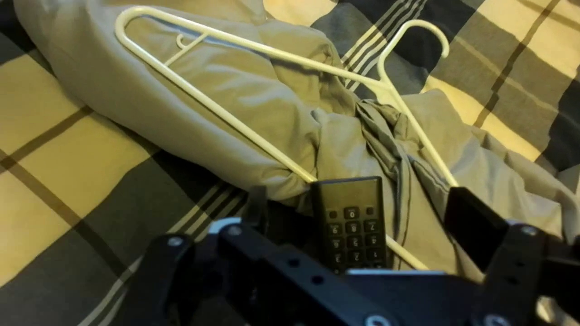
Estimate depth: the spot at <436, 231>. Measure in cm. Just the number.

26.0

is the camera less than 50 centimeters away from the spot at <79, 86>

Yes

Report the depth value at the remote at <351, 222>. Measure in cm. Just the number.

23.4

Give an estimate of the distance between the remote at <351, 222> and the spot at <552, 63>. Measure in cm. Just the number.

40.7

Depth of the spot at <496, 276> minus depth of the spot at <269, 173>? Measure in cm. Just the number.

-16.8

